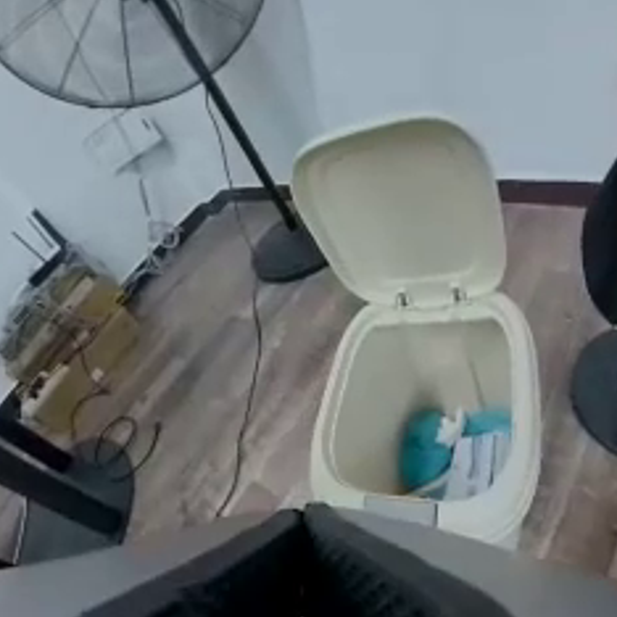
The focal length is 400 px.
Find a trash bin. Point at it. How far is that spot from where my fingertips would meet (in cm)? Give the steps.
Where the fingertips would meet: pixel (271, 495), depth ≈ 10.7 cm
Trash bin: pixel (402, 204), depth ≈ 38.5 cm
Forward = object depth − fingertip depth = 38.5 − 10.7 = 27.8 cm
Right of the fingertips ≈ 11.3 cm
Down from the fingertips ≈ -15.6 cm
Distance = √(forward² + right² + down²) = √(27.8² + 11.3² + (-15.6)²) = 33.8 cm
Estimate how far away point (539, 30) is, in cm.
74.4
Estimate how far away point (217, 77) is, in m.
1.465
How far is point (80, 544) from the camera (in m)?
1.012
